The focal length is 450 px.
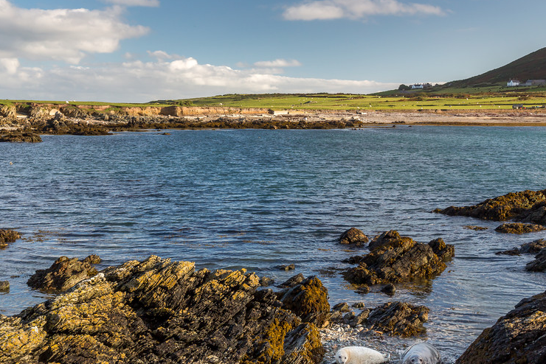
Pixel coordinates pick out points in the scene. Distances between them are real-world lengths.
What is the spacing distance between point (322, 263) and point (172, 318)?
1023 centimetres

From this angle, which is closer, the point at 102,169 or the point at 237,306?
the point at 237,306

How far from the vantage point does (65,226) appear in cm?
2521

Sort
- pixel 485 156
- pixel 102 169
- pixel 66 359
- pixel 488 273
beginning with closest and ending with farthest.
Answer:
pixel 66 359
pixel 488 273
pixel 102 169
pixel 485 156

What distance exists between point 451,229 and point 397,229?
3042mm

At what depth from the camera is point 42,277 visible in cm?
1612

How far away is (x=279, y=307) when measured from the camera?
38.2 feet

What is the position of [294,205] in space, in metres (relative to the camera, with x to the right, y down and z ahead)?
(1.57, 1.68, 32.24)

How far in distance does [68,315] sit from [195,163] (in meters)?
52.2

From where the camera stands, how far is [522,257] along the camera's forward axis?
63.5 feet

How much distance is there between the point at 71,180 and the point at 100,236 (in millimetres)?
23411

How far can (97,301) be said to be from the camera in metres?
9.69

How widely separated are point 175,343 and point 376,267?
10.2 metres

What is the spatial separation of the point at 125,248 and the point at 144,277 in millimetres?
10923

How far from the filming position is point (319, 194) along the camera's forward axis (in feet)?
120

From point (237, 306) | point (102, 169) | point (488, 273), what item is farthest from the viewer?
point (102, 169)

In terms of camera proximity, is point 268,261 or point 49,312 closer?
point 49,312

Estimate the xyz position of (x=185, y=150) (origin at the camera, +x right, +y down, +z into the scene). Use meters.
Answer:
(-15.17, -5.42, 78.39)

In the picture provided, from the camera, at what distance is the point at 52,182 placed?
42254 mm

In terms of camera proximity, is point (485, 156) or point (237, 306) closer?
point (237, 306)

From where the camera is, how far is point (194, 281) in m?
11.3

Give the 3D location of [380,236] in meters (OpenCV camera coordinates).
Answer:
(5.08, 2.57, 21.14)

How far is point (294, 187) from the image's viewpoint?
1582 inches
